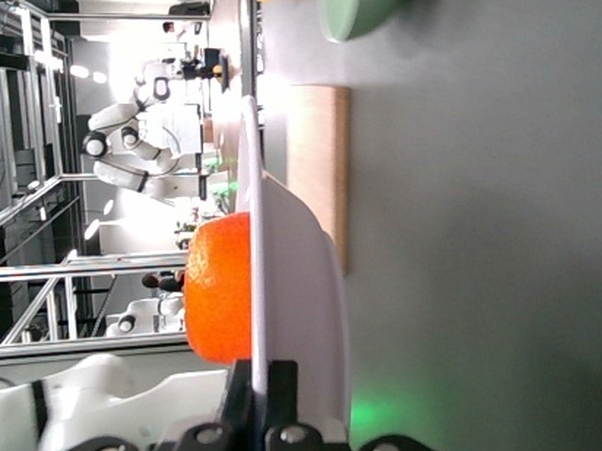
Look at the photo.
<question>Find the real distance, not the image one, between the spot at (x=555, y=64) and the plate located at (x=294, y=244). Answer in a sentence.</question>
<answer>The vector from the spot at (x=555, y=64) to the plate located at (x=294, y=244) has a length of 0.192 m.</answer>
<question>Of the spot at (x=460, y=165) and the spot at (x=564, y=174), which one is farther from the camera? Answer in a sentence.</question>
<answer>Between the spot at (x=564, y=174) and the spot at (x=460, y=165), the more distant from the lens is the spot at (x=460, y=165).</answer>
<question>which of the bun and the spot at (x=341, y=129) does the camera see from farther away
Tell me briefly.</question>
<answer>I can't find the bun in this picture.</answer>
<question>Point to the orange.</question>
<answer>(x=219, y=307)</answer>
